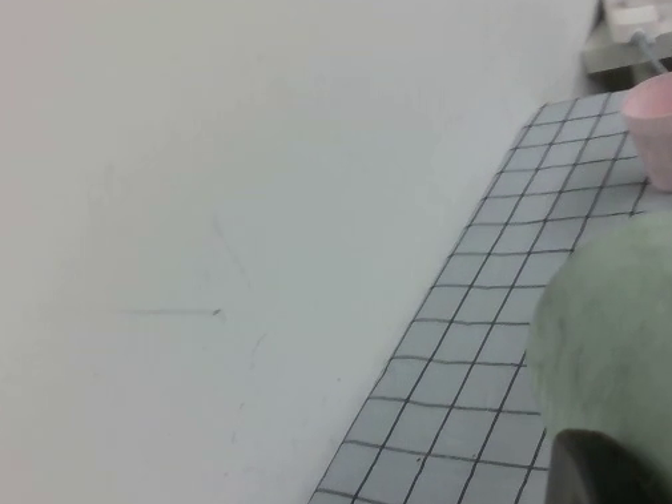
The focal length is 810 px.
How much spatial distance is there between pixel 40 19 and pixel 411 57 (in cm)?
43.4

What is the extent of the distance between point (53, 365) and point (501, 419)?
0.360 meters

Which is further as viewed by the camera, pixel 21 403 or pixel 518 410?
pixel 518 410

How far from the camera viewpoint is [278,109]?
0.639m

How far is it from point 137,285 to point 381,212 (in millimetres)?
303

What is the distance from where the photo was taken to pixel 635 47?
50.78 inches

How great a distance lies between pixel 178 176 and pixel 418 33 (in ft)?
1.228

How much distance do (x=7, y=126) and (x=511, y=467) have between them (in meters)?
0.421

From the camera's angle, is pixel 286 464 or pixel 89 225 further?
pixel 286 464

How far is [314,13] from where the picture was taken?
2.234 feet

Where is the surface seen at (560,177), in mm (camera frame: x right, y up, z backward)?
(261, 86, -959)

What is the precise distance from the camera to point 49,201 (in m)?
0.468

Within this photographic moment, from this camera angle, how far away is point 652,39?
1279 mm

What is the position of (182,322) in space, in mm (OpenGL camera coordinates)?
(-105, -48, -550)

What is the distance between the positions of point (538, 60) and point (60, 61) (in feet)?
2.489

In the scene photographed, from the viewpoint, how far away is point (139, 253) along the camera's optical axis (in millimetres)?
520

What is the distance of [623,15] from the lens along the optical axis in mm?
1321

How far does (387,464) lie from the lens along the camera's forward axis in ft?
2.184

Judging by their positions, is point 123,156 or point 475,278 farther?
point 475,278

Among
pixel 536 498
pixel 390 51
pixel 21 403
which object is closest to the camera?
pixel 21 403

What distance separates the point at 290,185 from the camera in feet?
2.135

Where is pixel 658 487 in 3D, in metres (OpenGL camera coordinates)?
(0.038, -0.028, -0.096)

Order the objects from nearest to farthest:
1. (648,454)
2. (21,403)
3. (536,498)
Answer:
(648,454) < (21,403) < (536,498)
